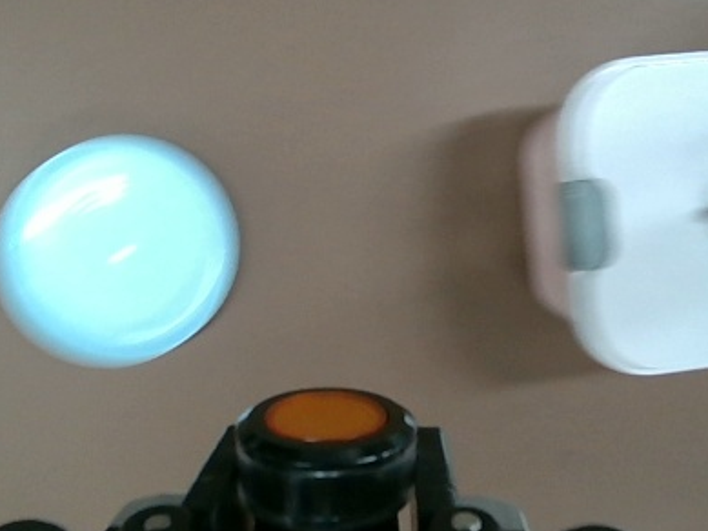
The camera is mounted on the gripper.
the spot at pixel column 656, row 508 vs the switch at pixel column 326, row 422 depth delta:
568 millimeters
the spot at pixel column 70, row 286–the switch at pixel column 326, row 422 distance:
515 millimeters
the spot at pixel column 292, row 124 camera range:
616 millimeters
